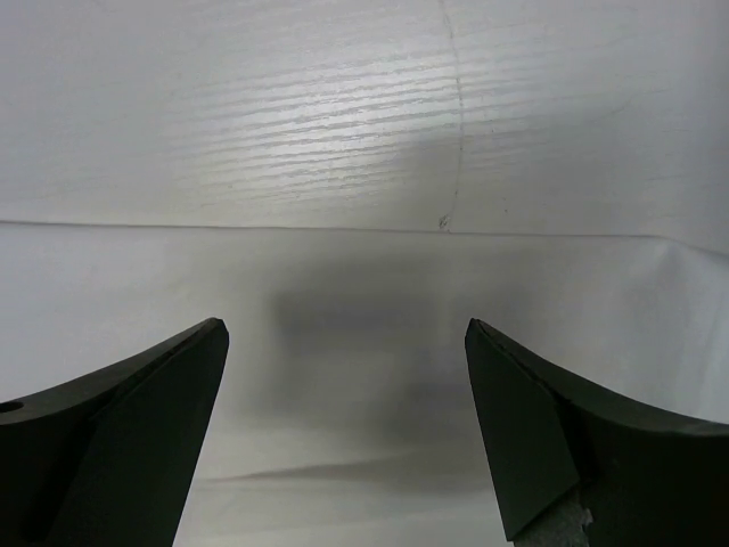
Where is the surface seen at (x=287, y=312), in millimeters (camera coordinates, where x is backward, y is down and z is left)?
(-182, 13, 31)

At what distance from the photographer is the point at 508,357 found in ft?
0.359

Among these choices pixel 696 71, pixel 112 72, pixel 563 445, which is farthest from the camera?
pixel 112 72

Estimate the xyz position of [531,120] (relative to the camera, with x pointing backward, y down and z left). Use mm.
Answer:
(-152, -55, -57)

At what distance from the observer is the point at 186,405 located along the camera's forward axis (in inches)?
4.57

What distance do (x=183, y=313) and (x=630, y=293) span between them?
17.7 cm

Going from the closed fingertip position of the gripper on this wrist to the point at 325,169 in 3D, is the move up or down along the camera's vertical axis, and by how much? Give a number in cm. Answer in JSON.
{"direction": "up", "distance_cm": 5.7}

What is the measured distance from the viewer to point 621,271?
0.535 ft

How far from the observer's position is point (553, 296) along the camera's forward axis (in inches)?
6.63

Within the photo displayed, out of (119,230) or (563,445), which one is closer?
(563,445)

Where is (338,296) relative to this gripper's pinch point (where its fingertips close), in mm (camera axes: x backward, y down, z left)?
(-28, -10, 4)

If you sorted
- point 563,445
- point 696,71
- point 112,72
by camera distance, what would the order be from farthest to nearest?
point 112,72 → point 696,71 → point 563,445

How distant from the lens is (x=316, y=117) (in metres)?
0.160

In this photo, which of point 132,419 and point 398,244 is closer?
point 132,419

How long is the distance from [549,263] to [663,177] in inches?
1.86

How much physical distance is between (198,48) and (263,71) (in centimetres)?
2.5

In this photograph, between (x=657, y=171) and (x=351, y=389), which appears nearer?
(x=657, y=171)

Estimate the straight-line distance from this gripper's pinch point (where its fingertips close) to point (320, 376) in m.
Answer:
0.048

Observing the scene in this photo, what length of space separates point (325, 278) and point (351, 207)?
0.098 feet

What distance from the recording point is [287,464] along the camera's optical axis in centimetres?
20.3

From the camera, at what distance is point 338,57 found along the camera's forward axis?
0.504 ft

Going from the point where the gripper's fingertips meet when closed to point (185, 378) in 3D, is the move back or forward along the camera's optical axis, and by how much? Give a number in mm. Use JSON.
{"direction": "back", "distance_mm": 34}

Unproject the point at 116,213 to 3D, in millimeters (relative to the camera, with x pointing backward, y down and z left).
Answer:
(-178, -27, 100)

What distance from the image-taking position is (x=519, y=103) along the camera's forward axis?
15.1 centimetres

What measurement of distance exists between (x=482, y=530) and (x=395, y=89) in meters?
0.191

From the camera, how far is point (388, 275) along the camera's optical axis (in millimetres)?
173

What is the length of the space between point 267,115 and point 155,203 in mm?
57
